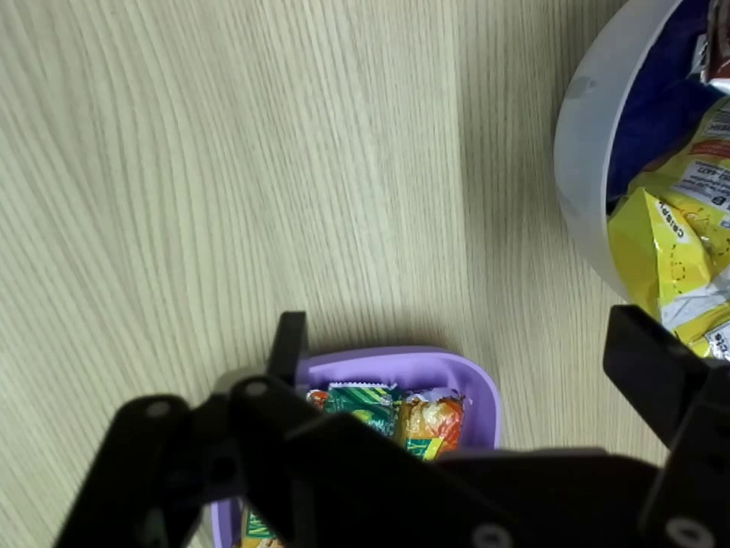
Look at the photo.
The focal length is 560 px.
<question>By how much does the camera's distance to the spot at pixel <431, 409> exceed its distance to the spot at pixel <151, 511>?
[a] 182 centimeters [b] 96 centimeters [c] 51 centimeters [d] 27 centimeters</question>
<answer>[d] 27 centimeters</answer>
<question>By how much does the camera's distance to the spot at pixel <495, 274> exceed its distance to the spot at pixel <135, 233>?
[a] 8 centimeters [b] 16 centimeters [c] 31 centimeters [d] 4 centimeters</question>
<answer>[a] 8 centimeters</answer>
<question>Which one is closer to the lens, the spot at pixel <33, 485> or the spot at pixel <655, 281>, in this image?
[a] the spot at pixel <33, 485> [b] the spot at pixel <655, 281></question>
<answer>[b] the spot at pixel <655, 281></answer>
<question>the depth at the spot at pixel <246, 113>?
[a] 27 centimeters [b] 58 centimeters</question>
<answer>[a] 27 centimeters</answer>
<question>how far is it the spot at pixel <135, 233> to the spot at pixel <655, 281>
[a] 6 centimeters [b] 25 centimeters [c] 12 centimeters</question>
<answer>[b] 25 centimeters</answer>
